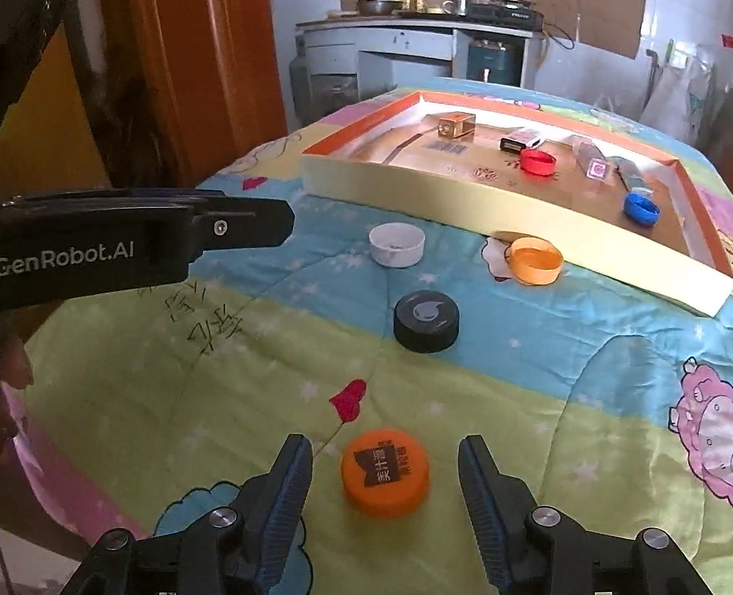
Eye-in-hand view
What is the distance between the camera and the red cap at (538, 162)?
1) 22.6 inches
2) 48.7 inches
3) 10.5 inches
3
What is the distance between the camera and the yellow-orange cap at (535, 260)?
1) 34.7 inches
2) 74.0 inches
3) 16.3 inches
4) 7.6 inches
4
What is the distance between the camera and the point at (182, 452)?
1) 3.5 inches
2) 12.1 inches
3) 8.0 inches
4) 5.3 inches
4
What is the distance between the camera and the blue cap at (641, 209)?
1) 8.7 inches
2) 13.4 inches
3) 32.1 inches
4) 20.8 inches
1
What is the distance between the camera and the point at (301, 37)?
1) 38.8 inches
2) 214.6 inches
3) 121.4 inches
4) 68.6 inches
4
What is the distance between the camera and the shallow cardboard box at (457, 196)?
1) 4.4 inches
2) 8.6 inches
2
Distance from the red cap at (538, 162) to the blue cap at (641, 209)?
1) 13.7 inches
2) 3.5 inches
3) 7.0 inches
2
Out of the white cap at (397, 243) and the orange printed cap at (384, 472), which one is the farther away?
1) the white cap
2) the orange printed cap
1
